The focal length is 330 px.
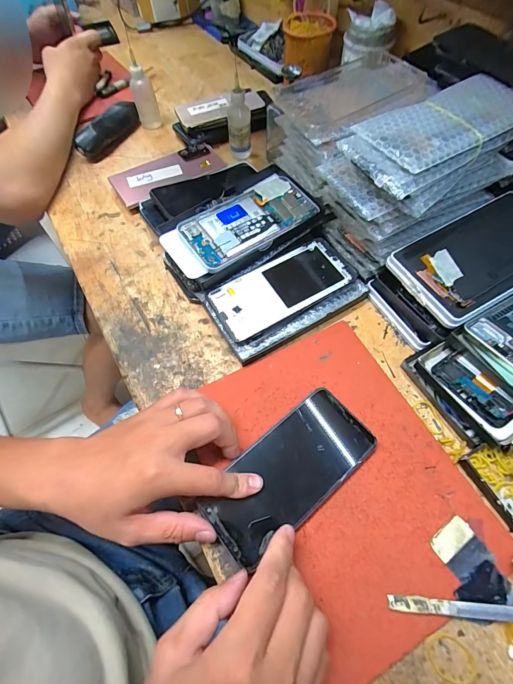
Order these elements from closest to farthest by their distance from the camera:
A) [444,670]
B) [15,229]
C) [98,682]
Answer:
[444,670], [98,682], [15,229]

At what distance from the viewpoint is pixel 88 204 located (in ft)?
1.547

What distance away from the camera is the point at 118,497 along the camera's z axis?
0.240 metres

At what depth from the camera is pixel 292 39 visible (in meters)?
0.511

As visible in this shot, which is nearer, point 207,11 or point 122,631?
point 122,631

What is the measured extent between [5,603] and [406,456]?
0.338 meters

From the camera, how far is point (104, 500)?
0.242 m

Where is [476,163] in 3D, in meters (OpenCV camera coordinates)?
(0.208, -0.169, 0.311)

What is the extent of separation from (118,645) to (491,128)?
559mm

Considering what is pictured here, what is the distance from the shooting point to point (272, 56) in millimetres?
610

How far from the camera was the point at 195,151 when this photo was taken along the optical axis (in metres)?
0.500

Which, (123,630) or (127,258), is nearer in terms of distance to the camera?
(123,630)

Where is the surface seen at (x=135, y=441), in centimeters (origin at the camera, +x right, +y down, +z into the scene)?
(-9.4, 7.7, 25.4)

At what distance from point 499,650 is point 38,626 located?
0.337 m

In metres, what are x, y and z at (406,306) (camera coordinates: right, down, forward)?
(0.162, -0.038, 0.354)

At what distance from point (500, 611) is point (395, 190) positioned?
331mm

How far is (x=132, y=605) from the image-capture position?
1.069ft

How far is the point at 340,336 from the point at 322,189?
0.168 meters

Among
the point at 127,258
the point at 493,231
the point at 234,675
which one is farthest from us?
the point at 127,258

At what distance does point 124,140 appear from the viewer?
0.539 m

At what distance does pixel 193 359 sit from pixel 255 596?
0.215 meters

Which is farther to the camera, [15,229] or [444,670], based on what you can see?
[15,229]

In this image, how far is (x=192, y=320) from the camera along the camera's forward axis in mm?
376
